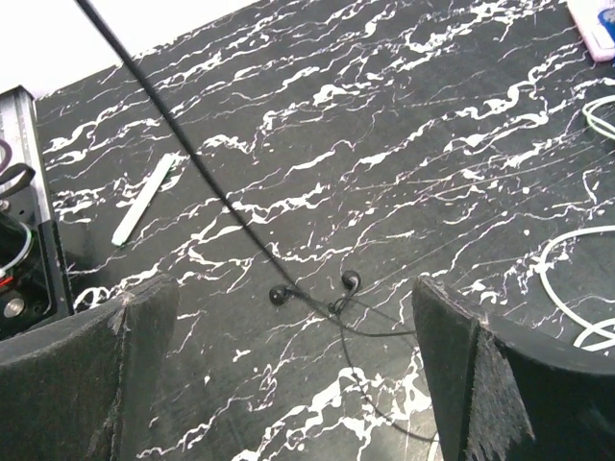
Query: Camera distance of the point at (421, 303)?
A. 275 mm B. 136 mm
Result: B. 136 mm
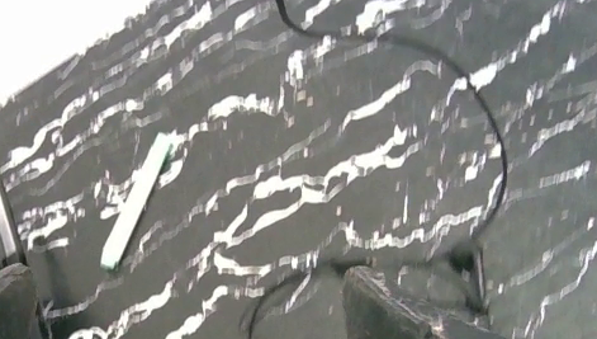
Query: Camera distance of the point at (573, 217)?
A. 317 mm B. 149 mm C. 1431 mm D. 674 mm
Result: A. 317 mm
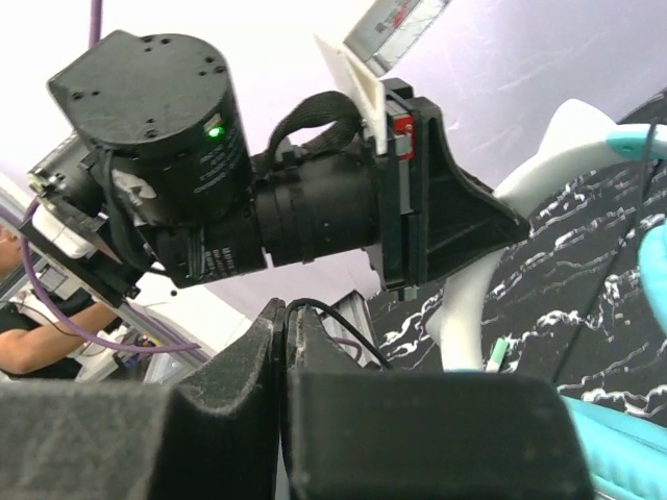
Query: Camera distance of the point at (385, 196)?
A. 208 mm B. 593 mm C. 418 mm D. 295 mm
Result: A. 208 mm
